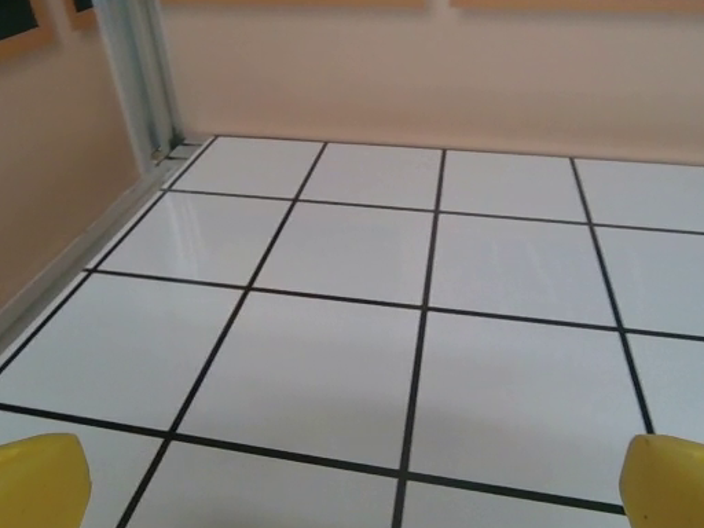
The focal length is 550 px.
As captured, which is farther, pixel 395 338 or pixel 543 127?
pixel 543 127

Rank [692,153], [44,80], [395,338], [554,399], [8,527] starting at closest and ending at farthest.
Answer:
[8,527] < [554,399] < [395,338] < [44,80] < [692,153]

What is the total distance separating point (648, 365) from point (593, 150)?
0.248 meters

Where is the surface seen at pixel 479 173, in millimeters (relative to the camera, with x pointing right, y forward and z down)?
(96, 413, -68)

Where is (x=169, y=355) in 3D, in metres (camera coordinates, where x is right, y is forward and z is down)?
(-0.090, 0.267, 0.045)

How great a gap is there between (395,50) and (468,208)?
6.28 inches

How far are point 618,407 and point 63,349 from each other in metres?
0.265

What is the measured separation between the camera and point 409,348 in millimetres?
268

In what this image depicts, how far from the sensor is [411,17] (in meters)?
0.429

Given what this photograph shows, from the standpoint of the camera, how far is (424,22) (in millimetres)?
429

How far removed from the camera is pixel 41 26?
1.234ft

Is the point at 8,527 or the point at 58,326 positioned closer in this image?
the point at 8,527

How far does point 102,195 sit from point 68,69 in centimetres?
10.0

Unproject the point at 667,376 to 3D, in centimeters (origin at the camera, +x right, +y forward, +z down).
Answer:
(14.6, 25.0, 5.2)

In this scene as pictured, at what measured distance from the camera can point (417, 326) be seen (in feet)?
0.921

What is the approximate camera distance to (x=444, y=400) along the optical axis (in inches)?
9.52

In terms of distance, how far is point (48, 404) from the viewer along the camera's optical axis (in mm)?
244

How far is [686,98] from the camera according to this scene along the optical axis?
0.420m

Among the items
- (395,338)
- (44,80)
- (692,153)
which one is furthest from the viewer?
(692,153)

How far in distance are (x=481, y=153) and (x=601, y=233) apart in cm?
13.0

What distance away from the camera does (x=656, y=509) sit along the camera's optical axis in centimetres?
8.5

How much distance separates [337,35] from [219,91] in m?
0.122
